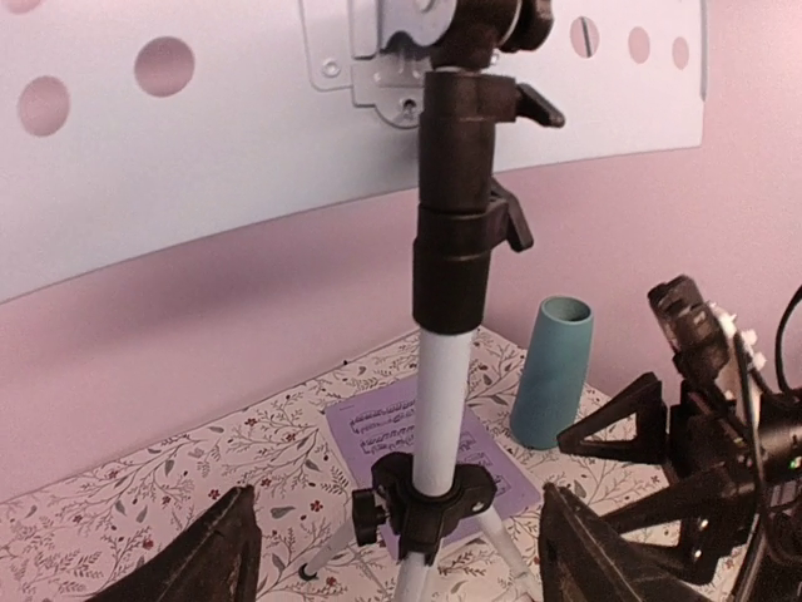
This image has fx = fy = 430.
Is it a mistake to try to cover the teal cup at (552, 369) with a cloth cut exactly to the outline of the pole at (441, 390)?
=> Yes.
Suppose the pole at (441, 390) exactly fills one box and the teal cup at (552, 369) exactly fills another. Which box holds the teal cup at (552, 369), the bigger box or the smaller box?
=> The bigger box.
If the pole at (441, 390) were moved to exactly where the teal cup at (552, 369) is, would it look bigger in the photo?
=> No.
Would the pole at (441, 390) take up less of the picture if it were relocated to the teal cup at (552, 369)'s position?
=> Yes.
